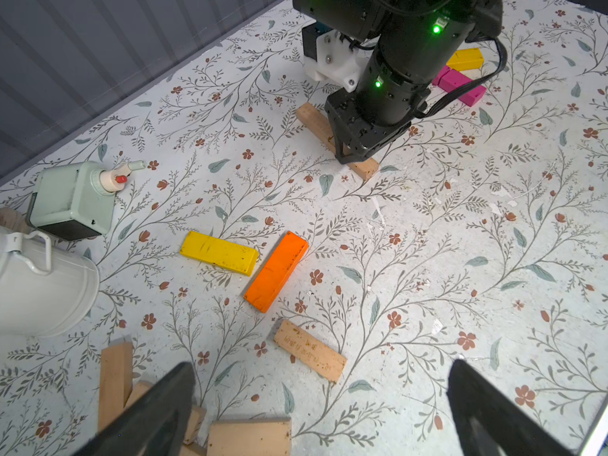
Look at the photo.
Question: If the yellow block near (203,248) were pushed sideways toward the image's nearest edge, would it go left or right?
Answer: Left

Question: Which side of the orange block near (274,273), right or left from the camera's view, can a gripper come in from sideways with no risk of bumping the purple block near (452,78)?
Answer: Left

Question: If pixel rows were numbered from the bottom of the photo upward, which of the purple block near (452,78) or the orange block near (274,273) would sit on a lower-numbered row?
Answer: The orange block

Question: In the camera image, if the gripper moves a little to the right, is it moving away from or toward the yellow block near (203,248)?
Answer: Away from

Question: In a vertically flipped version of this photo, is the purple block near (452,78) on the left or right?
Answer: Right

